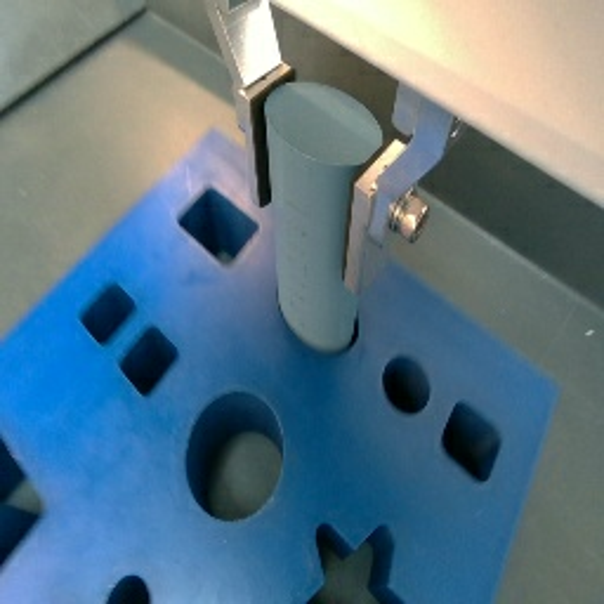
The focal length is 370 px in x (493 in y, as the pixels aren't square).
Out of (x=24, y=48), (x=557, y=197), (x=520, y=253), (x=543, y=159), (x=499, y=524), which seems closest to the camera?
(x=543, y=159)

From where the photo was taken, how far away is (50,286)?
0.256 meters

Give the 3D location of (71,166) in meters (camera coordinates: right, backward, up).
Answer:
(-0.185, -0.303, 0.084)

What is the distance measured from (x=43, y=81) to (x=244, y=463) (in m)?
0.337

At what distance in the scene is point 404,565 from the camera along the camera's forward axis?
144mm

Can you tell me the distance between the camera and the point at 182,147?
0.310m

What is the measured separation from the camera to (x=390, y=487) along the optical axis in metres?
0.155

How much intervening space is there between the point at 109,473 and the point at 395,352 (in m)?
0.136

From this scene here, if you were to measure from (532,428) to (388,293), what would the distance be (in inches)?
3.13

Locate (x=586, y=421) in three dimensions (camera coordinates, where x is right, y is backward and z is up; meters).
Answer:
(0.172, -0.215, -0.053)

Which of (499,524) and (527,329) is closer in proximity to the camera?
(499,524)

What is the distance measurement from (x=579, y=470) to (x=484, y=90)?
21.0 cm

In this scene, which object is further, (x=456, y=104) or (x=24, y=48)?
(x=24, y=48)

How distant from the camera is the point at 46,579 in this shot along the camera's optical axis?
142mm

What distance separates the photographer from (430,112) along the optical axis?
0.091 m

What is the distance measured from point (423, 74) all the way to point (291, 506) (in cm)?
12.8

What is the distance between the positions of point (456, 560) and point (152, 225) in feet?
0.641

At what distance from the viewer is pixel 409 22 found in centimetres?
7.4

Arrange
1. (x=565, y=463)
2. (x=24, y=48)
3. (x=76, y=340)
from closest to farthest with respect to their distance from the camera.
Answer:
1. (x=76, y=340)
2. (x=565, y=463)
3. (x=24, y=48)

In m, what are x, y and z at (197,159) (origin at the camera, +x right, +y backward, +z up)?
(-0.062, -0.233, 0.068)

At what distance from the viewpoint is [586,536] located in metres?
0.191

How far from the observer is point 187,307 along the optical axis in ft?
0.624

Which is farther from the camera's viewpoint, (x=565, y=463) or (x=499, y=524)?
(x=565, y=463)
